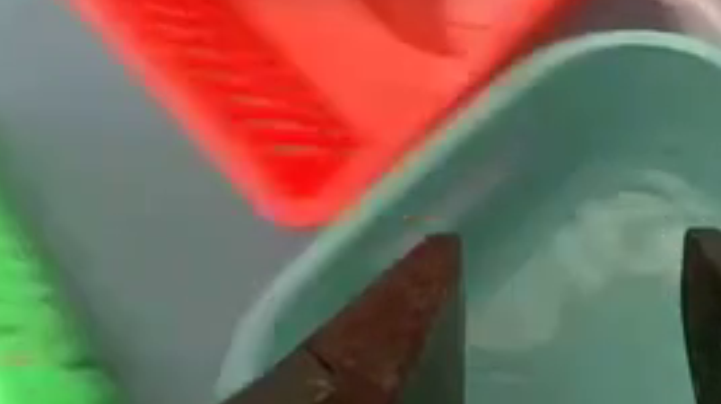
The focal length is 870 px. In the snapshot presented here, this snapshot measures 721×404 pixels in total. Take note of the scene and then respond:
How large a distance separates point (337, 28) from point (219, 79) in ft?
0.155

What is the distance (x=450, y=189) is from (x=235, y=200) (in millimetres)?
75

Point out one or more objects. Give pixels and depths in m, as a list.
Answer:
- teal tray (630, 127): 0.168 m

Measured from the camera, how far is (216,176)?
21.7cm

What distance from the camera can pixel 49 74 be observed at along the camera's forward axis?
0.234m

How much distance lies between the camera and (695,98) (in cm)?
14.3

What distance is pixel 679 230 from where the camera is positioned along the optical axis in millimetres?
179

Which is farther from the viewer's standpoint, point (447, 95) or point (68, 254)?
point (68, 254)

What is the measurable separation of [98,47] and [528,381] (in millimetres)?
136

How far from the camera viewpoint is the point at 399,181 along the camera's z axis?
0.464 ft

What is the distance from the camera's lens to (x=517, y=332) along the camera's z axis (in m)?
0.188

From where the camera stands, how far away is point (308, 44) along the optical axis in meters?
0.210

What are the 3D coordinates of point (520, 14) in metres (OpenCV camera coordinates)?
(0.026, -0.031, 0.140)

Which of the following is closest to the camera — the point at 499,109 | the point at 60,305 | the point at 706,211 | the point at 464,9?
the point at 499,109

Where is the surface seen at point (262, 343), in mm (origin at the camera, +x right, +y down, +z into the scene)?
(-15, 22, 146)

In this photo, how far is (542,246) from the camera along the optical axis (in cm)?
18.8

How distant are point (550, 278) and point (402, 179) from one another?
0.199ft

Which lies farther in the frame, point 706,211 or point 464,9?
point 464,9
